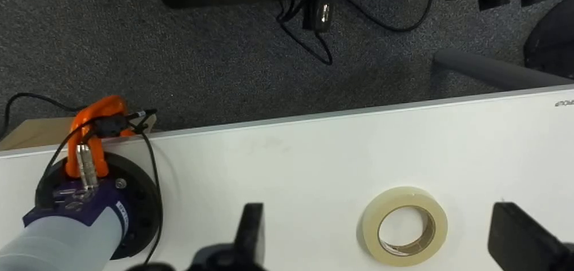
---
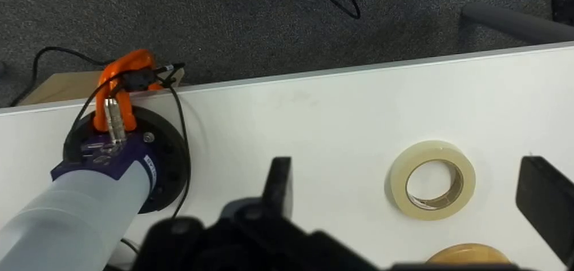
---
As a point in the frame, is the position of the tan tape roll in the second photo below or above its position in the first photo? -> above
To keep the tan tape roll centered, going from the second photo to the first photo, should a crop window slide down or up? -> down
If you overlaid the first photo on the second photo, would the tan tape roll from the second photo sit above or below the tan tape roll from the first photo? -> above
